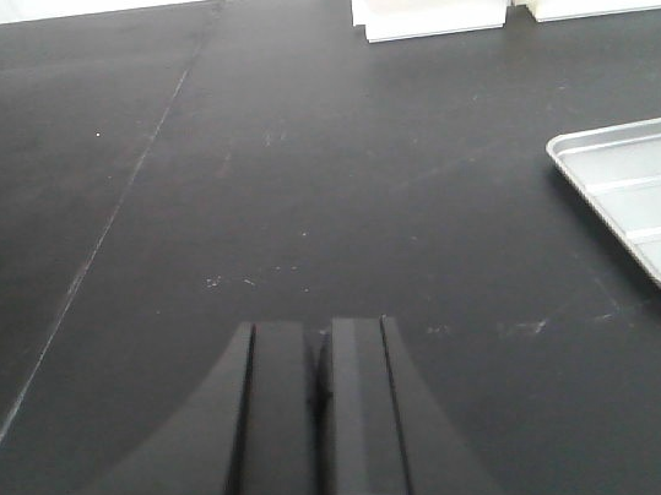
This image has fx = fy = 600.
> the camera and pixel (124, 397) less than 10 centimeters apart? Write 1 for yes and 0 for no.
0
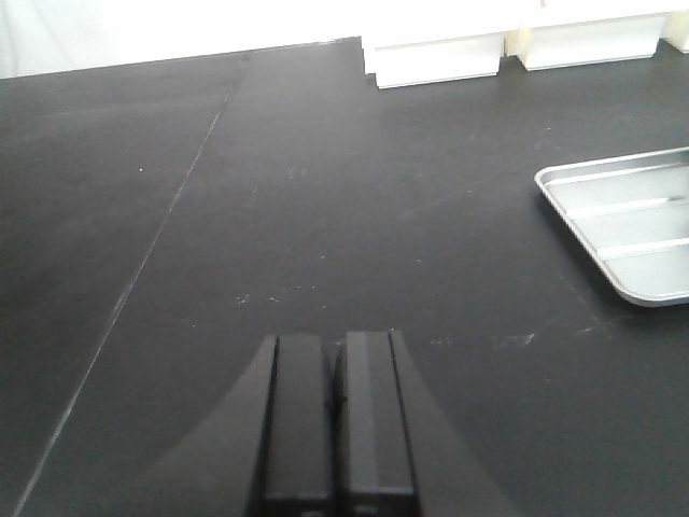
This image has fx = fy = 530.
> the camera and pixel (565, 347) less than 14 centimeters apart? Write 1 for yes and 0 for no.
0
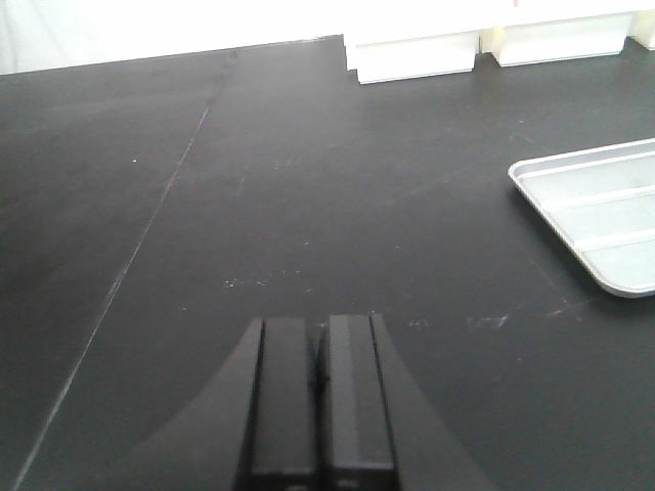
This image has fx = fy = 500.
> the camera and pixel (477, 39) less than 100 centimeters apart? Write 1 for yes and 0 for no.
1
